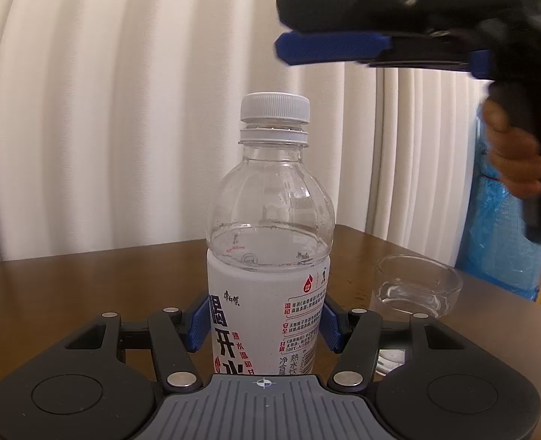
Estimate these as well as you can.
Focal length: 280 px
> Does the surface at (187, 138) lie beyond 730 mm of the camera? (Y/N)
N.
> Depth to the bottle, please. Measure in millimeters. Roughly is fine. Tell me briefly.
The bottle sits about 108 mm away.
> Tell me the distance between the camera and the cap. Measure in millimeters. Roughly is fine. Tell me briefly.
It's about 108 mm away.
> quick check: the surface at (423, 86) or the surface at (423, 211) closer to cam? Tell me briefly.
The nearer one is the surface at (423, 86).
